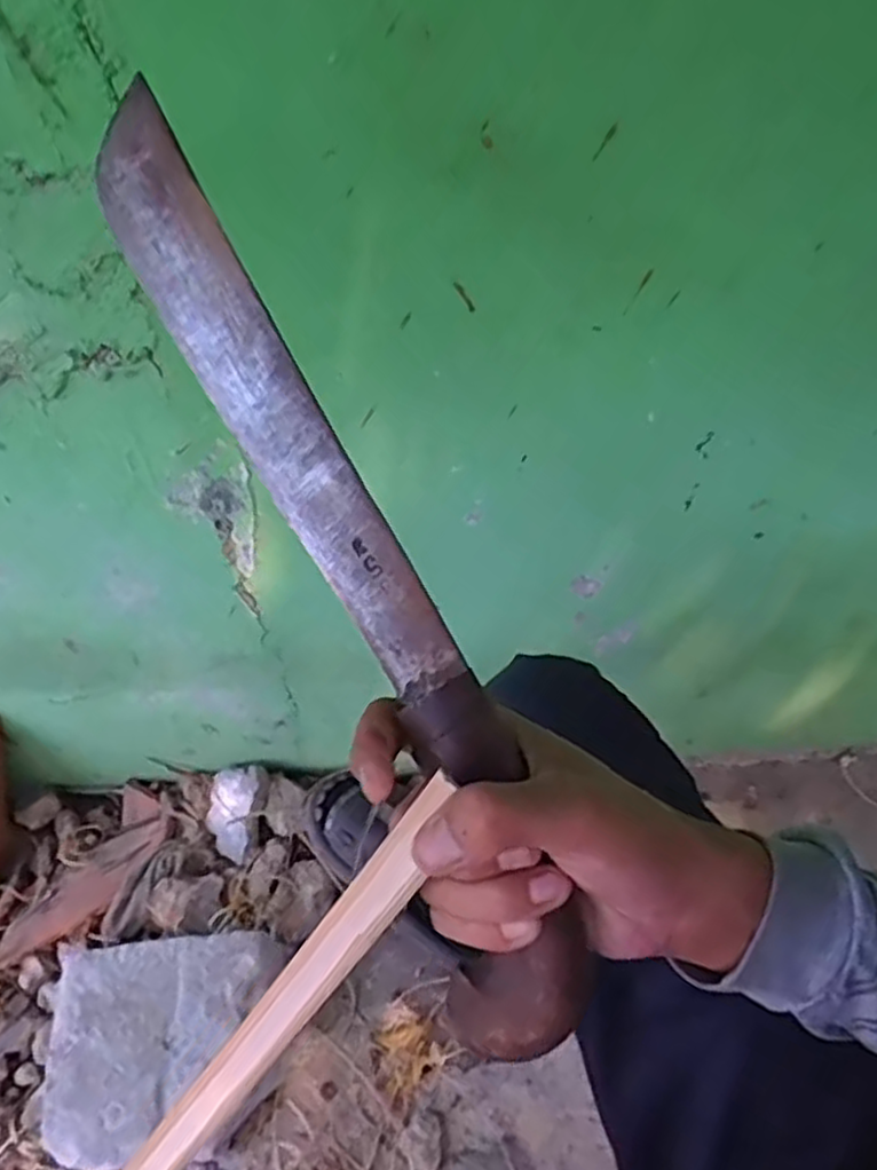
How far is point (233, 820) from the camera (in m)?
0.953
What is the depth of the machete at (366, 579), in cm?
31.9
